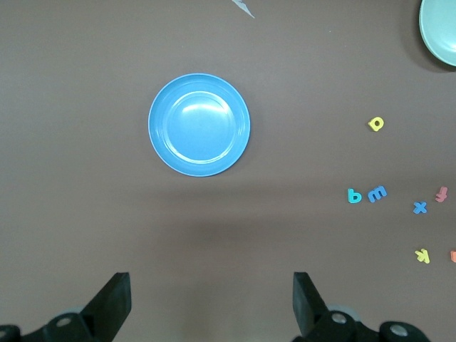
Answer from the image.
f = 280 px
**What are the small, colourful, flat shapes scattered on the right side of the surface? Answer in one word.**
Letters

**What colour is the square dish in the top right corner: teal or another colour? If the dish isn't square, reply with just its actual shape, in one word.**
Round

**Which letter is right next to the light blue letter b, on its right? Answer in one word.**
m

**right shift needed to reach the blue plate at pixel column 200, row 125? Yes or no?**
No.

